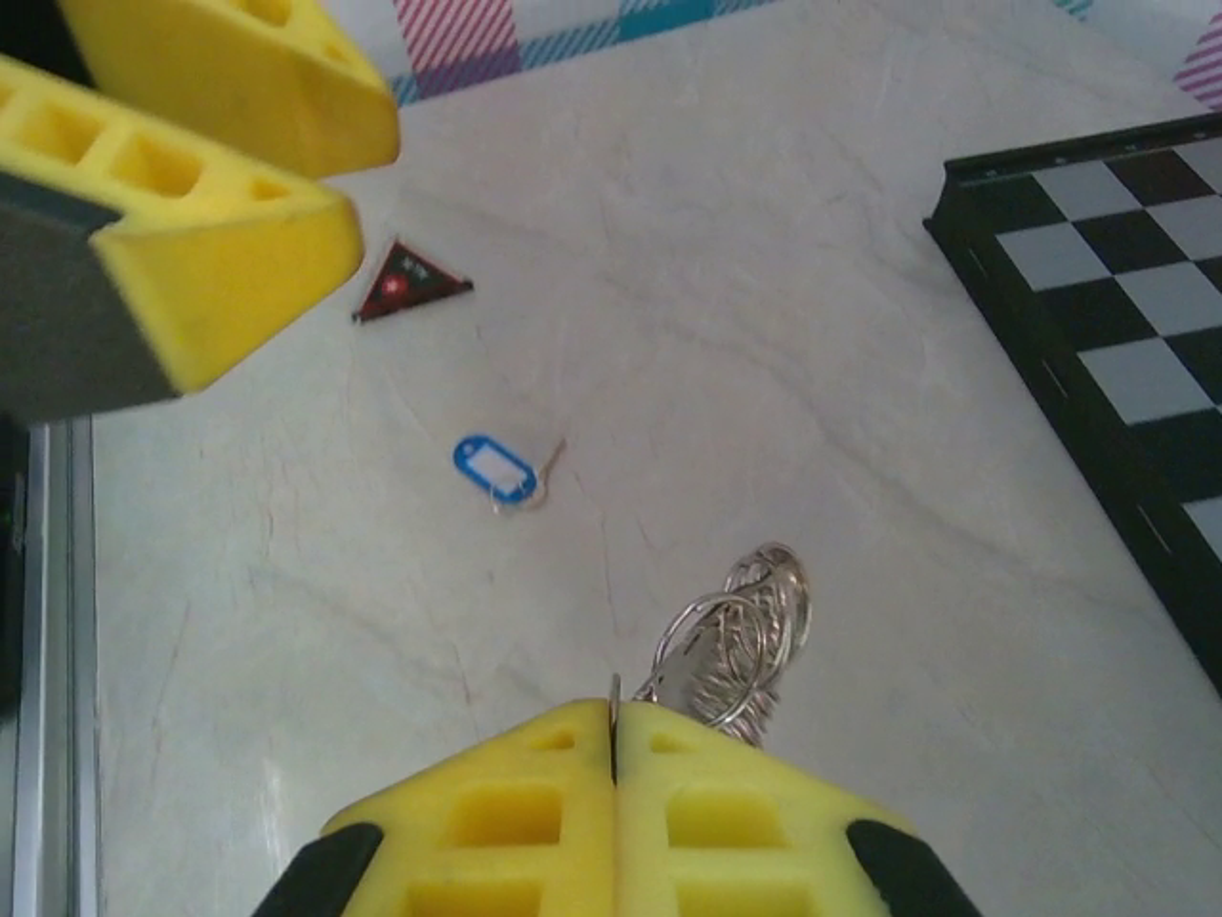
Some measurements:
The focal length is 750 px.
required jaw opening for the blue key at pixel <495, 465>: 2.3 centimetres
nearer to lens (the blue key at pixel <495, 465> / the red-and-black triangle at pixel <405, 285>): the blue key
